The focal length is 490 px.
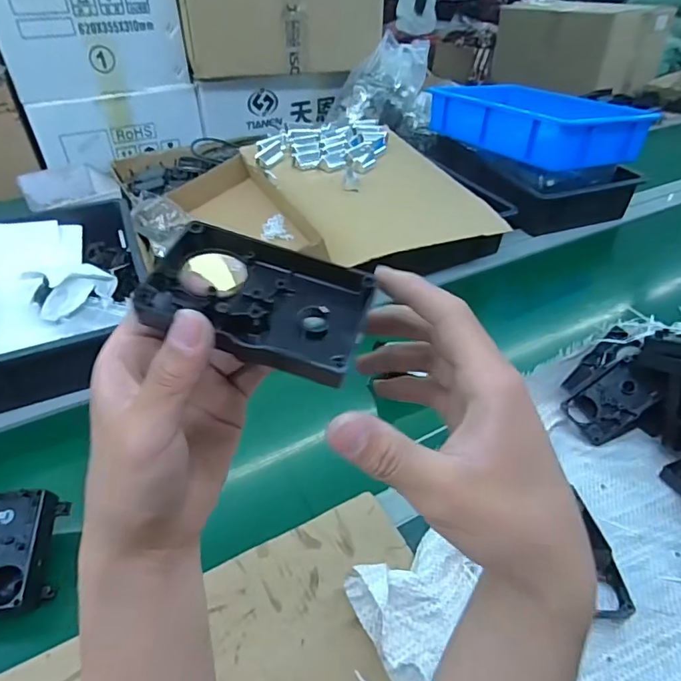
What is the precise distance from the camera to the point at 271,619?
43.8cm

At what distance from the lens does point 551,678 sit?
229 millimetres

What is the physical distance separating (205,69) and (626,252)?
1050 mm

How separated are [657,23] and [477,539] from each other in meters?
2.083

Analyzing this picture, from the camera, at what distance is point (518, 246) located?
943 millimetres

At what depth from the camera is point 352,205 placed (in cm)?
93.1

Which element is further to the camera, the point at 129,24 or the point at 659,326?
the point at 129,24

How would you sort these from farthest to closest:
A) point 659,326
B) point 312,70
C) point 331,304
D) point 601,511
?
point 312,70 > point 659,326 > point 601,511 > point 331,304

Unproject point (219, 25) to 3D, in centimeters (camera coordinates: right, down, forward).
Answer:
(-25.8, -67.1, 104.0)

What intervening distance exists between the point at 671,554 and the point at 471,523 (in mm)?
404

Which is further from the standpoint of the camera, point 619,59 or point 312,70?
point 619,59

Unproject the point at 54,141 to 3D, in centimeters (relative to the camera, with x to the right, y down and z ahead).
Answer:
(-61.5, -42.9, 106.0)

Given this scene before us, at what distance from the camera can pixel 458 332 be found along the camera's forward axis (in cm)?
22.7

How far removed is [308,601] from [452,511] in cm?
30.4

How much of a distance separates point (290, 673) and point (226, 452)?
0.252 metres

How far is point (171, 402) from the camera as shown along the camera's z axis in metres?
0.209

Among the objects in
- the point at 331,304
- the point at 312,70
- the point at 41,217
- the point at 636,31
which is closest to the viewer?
the point at 331,304

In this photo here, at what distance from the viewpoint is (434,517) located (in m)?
0.206

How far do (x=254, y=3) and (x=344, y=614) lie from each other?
1133 mm

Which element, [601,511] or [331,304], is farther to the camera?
[601,511]

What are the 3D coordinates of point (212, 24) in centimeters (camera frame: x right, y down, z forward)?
(-27.1, -67.0, 103.5)

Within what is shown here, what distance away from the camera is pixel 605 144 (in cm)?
86.8

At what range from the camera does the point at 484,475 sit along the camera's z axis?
0.205 meters
